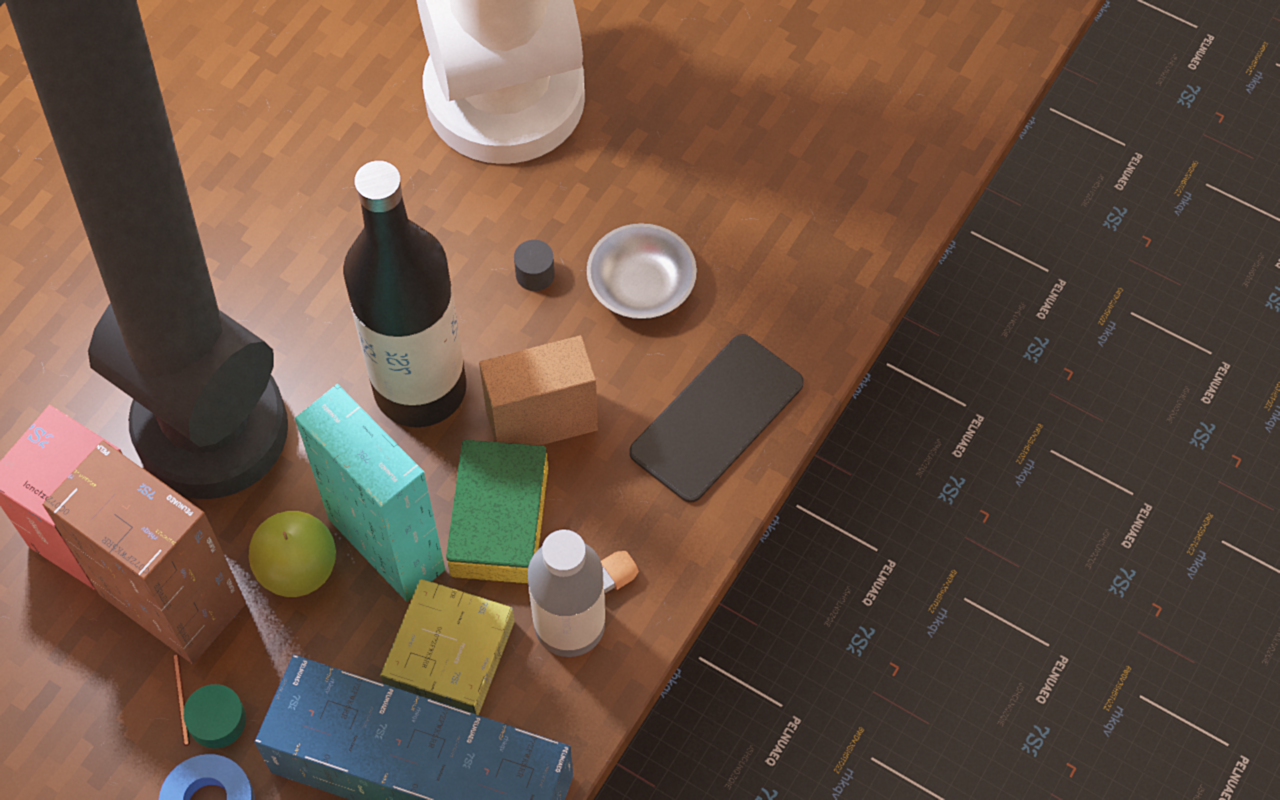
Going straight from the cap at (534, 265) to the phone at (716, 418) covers 20 centimeters.
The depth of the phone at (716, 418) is 161 centimeters.
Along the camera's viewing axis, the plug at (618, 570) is 154 centimeters out.
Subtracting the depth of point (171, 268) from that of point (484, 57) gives 27 centimeters.
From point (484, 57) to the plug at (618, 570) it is 43 centimeters.
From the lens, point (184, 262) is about 135 centimeters away.
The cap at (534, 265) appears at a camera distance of 165 centimeters.
